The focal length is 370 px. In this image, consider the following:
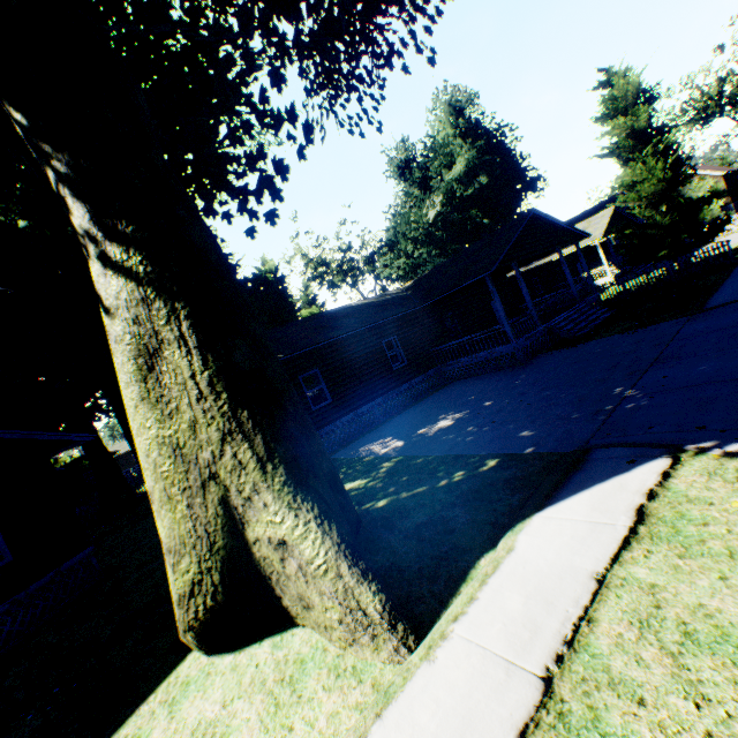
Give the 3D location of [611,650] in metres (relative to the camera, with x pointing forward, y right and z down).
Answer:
(3.17, 2.08, 2.42)

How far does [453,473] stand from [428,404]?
8.78 meters

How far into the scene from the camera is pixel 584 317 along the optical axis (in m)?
18.7

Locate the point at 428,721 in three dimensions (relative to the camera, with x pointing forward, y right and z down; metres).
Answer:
(3.25, 0.52, 3.10)

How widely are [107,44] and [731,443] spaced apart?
11935mm

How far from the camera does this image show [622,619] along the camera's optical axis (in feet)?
11.1

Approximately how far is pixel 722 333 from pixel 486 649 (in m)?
10.7

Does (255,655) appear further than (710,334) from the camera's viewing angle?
No

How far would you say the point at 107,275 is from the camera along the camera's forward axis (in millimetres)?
5910

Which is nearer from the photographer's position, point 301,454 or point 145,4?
point 301,454

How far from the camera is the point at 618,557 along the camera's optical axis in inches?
161

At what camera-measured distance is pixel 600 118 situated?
23.0 meters

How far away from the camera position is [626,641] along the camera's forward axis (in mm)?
3189

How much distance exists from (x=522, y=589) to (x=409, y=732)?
72.4 inches

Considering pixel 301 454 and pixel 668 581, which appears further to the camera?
pixel 301 454

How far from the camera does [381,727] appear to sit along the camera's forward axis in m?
3.37

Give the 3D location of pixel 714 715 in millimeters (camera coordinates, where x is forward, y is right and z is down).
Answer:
(2492, 2333, 2340)

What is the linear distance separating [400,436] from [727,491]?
974cm

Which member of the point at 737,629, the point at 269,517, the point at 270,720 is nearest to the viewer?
the point at 737,629

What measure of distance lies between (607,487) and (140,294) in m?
7.61

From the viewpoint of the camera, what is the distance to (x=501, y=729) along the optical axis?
2.95 metres

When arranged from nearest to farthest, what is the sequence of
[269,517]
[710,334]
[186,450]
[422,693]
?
[422,693] < [269,517] < [186,450] < [710,334]

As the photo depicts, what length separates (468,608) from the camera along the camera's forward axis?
429 cm
